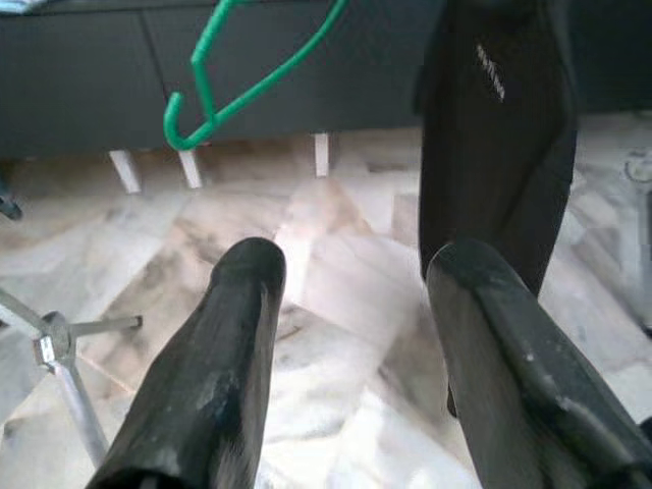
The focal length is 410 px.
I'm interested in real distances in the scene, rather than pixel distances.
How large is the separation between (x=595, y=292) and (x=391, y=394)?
588 millimetres

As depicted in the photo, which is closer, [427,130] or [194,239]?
[427,130]

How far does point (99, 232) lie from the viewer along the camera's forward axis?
3.860 ft

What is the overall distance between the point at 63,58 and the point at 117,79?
4.33 inches

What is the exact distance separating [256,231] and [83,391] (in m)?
0.63

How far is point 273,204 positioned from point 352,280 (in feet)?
1.24

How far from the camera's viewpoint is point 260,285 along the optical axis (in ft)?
0.25

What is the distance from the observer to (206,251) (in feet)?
3.67

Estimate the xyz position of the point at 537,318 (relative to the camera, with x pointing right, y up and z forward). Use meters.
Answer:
(0.035, -0.012, 0.068)

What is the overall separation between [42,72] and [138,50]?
223 mm

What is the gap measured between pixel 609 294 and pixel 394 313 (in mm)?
536

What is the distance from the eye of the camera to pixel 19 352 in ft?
3.00

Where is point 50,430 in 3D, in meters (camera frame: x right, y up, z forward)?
(-0.544, -0.358, 0.804)

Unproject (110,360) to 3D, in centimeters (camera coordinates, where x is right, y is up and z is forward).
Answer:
(-47.7, -24.7, 90.1)

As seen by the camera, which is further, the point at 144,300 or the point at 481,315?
the point at 144,300

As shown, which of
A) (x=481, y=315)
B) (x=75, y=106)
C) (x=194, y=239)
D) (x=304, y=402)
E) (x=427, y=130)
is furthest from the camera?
(x=194, y=239)

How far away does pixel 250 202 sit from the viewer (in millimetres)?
1262

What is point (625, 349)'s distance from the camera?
906 millimetres

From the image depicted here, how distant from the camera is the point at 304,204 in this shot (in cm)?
124.9

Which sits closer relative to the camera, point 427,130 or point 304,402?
point 427,130

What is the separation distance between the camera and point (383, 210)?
121.8cm

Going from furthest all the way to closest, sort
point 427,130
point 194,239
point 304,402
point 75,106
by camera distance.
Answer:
point 194,239
point 75,106
point 304,402
point 427,130

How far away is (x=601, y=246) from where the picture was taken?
1115 millimetres
